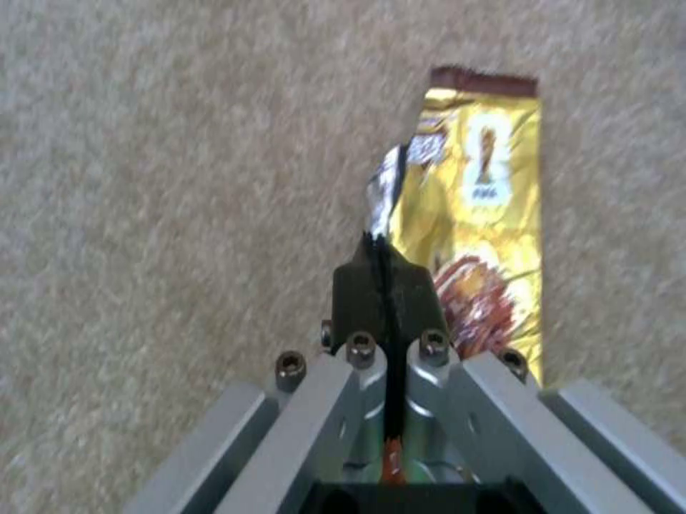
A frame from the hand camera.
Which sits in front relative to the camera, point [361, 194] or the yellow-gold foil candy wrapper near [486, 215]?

The yellow-gold foil candy wrapper near [486, 215] is nearer.

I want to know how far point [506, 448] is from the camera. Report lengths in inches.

Approximately 2.7 in.

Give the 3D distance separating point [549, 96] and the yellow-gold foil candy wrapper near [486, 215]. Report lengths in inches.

That's roughly 3.2 in.

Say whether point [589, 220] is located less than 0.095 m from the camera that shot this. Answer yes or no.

No.

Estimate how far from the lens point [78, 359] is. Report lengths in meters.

I'd say 0.141 m.

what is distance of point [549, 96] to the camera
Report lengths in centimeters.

Its depth is about 18.1 cm.

